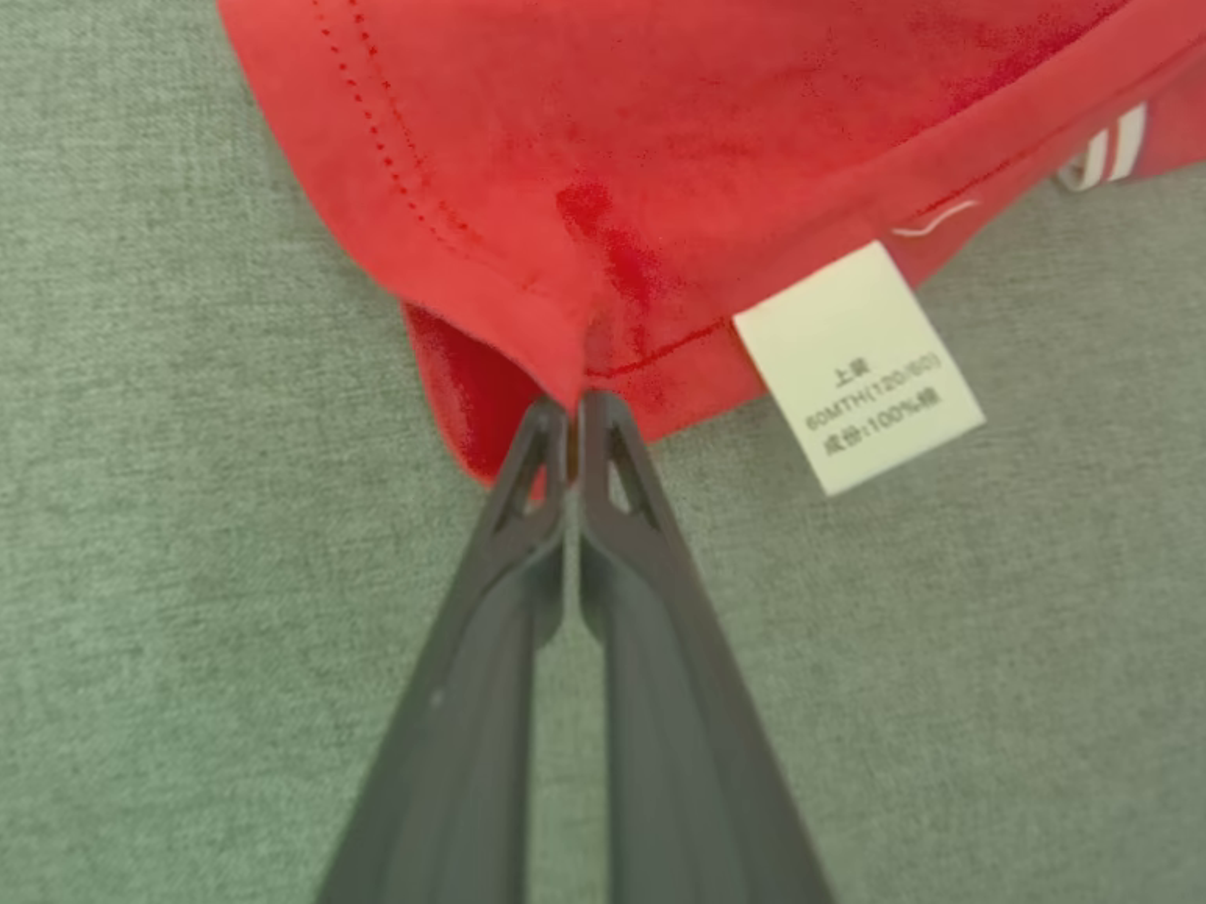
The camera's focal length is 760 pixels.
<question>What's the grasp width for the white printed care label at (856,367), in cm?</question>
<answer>Probably around 2.6 cm.</answer>
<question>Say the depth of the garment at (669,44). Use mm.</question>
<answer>Somewhere near 124 mm.</answer>
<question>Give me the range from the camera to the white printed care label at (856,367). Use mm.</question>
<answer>Maybe 117 mm.</answer>
